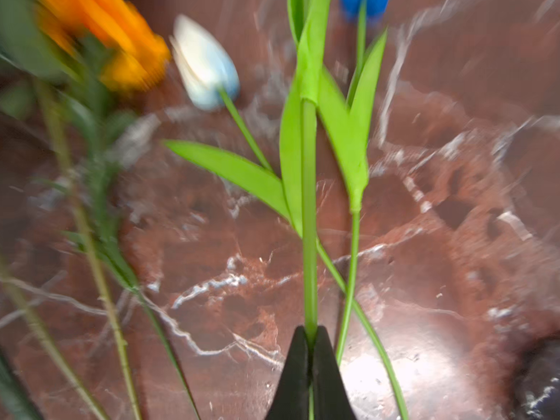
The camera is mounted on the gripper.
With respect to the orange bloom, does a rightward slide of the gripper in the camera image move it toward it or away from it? Away from it.
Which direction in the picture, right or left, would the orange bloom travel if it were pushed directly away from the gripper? Left.
